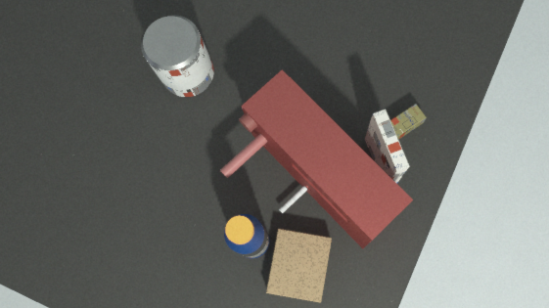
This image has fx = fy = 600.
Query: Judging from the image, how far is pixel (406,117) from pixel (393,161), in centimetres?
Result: 13 centimeters.
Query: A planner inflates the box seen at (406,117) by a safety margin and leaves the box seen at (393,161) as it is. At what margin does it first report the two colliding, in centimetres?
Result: 1 centimeter.
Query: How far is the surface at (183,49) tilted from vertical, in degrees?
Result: 90 deg.
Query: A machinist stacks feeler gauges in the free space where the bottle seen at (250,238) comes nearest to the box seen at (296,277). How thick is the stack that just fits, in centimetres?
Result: 1 centimeter.
